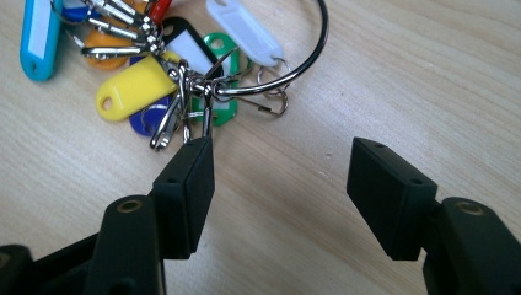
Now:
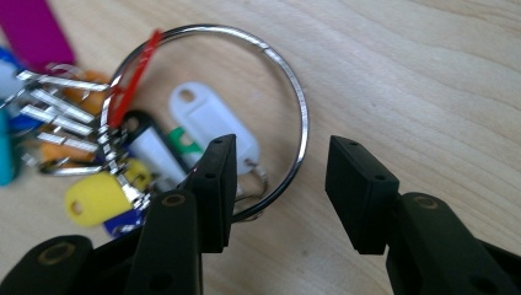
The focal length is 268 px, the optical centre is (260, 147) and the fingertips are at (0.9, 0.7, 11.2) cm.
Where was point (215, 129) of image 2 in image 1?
[244, 33]
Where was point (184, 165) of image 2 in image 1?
[215, 62]
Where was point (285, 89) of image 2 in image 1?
[306, 6]
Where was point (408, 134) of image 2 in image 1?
[418, 47]
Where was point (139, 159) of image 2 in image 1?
[174, 56]
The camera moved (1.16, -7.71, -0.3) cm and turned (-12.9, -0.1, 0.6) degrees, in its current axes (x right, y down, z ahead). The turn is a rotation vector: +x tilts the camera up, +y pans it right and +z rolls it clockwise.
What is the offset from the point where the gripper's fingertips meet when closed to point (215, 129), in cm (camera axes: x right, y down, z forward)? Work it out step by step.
Same point in image 1: (244, 33)
Lens distortion: small
With the camera's turn undone = (244, 33) rotated by (12.9, 0.1, -0.6) degrees = (241, -47)
Parallax in y = -47 - 129 = -176 px
Pixels from centre = -47 - 147 = -194 px
Depth = (focal length × move down - pixels from centre × move ahead) / parallax = (268 × (-7.71) - (-194) × (-0.3)) / (-176) = (-2066.28 - 58.2) / (-176) = -2124.48 / (-176) = 12.1 cm
Right of the camera = (x - centre x) × depth / focal length = (215 - 260) × 12.1 / 268 = -2.0 cm
Down from the camera = (y - centre y) × depth / focal length = (129 - 147) × 12.1 / 268 = -0.8 cm
Offset = (right, down, depth) - fingertips = (-2.0, -0.8, 12.1) - (0.9, 0.7, 11.2) = (-2.9, -1.5, 0.9) cm
Between the fingers? maybe
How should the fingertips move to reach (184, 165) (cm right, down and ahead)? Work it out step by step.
Same point in image 1: (215, 62)
Lens distortion: small
With the camera's turn undone = (215, 62) rotated by (12.9, 0.1, -0.6) degrees = (209, -10)
Parallax in y = -10 - 165 = -175 px
Pixels from centre = -10 - 147 = -157 px
Depth = (focal length × move down - pixels from centre × move ahead) / parallax = (268 × (-7.71) - (-157) × (-0.3)) / (-175) = (-2066.28 - 47.1) / (-175) = -2113.38 / (-175) = 12.1 cm
Right of the camera = (x - centre x) × depth / focal length = (184 - 260) × 12.1 / 268 = -3.4 cm
Down from the camera = (y - centre y) × depth / focal length = (165 - 147) × 12.1 / 268 = 0.8 cm
Offset = (right, down, depth) - fingertips = (-3.4, 0.8, 12.1) - (0.9, 0.7, 11.2) = (-4.3, 0.1, 0.9) cm
Between the fingers? maybe
